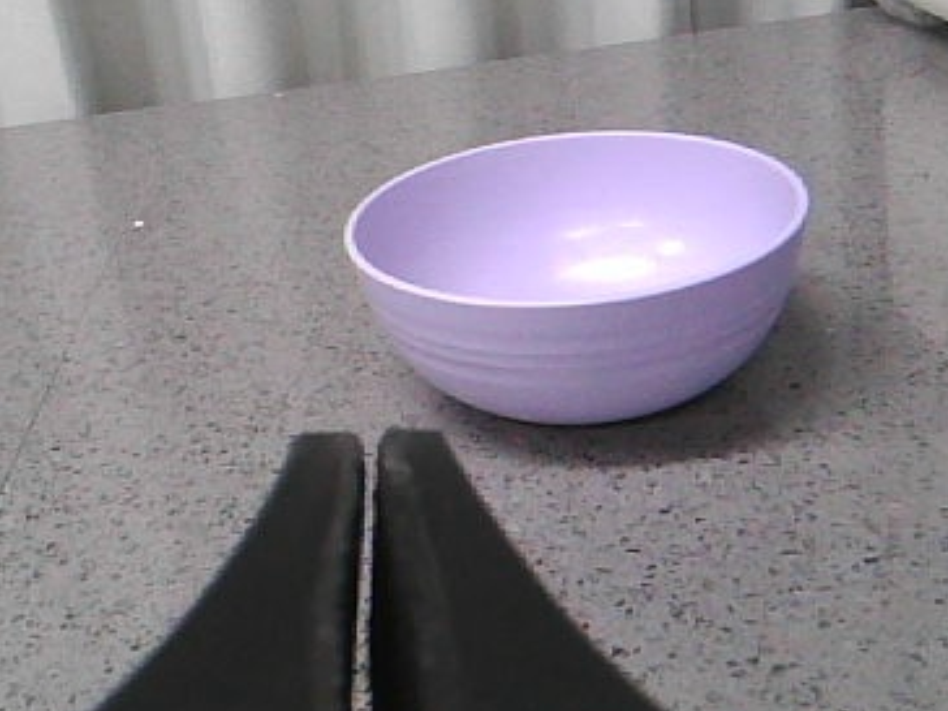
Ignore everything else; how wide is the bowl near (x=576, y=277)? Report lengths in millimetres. 117 millimetres
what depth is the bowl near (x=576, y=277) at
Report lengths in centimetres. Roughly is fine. 44 centimetres
